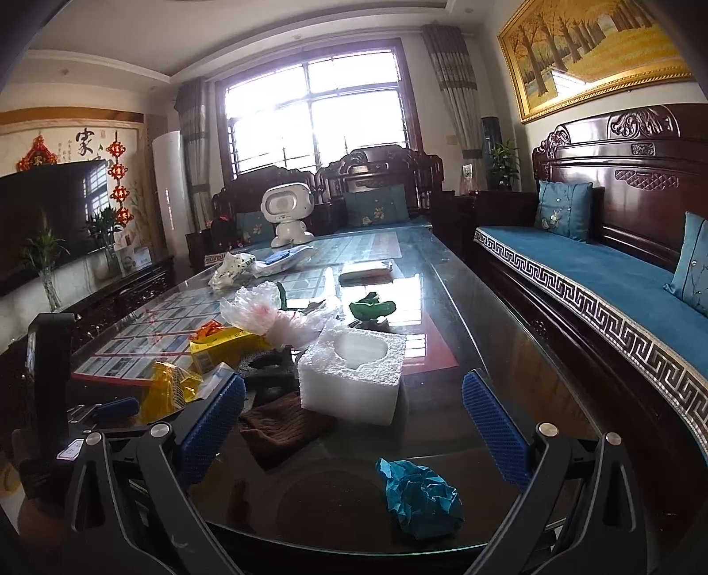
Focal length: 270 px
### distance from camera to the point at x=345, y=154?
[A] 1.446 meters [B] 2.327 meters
B

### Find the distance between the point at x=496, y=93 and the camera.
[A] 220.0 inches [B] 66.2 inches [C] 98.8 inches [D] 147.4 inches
B

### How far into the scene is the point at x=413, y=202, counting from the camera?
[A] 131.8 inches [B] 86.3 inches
B

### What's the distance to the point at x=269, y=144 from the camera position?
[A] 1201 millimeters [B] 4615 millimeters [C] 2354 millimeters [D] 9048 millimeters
C

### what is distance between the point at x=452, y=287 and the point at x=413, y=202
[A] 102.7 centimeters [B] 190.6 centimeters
B

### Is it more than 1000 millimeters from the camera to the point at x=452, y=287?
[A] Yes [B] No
B

